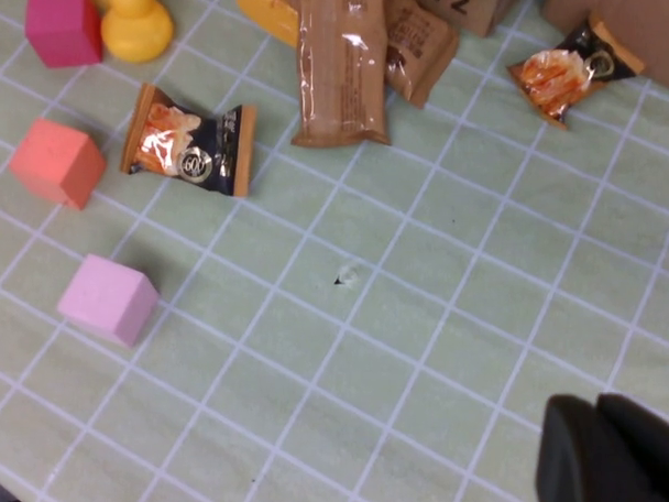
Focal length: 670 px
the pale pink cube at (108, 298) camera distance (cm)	36.2
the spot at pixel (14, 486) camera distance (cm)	35.9
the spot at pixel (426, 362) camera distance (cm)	38.5
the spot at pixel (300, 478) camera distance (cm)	36.0
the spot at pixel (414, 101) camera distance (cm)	45.0
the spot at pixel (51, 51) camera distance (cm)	44.2
